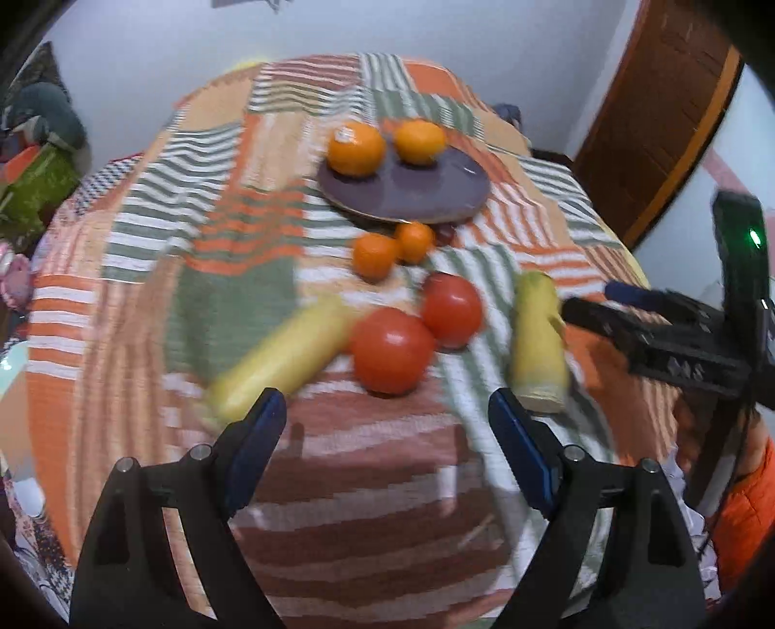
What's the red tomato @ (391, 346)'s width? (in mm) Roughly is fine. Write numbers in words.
Forty-five millimetres
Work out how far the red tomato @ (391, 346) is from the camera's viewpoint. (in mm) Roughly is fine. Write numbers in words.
One hundred fifty-seven millimetres
